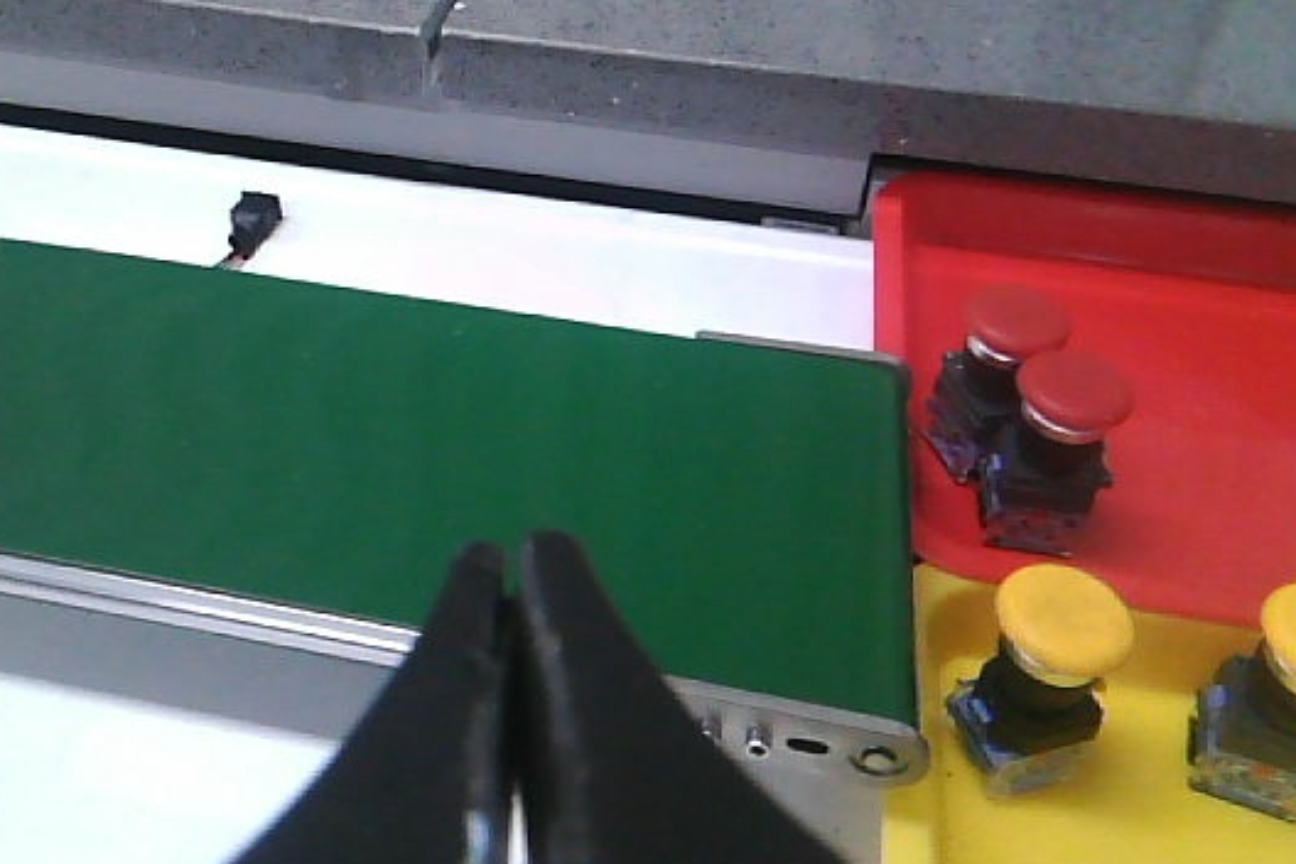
Query: Tell me the move, in the camera's own directions (left/right, up/down, forward/back), that brings the yellow button at (1064, 619) to where the yellow tray at (1118, 840) is. I need it in cm.
Result: Right: 2.9 cm / down: 7.5 cm / forward: 2.6 cm.
Query: The red button at (1014, 320) narrower than 2 cm? (yes/no)
Result: No.
Query: Would a robot that picked up the red tray at (1179, 288) and carried it to the yellow button at (1064, 619) need to move it farther from the camera or closer to the camera?
Result: Closer.
